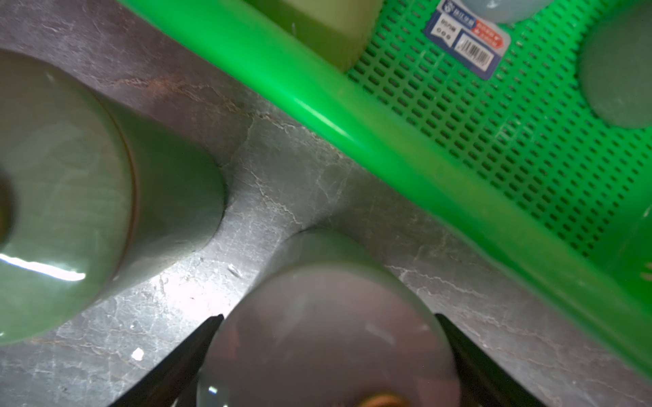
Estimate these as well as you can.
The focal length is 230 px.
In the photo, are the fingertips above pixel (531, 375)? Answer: yes
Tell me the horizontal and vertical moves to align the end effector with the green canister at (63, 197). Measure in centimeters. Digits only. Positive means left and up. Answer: 6.8, 6.1
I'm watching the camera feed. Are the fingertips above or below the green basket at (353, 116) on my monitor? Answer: below
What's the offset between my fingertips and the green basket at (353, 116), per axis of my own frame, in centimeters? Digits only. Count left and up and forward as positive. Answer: -0.7, 8.0, -0.7
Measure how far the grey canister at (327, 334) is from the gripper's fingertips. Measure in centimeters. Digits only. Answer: 3.6
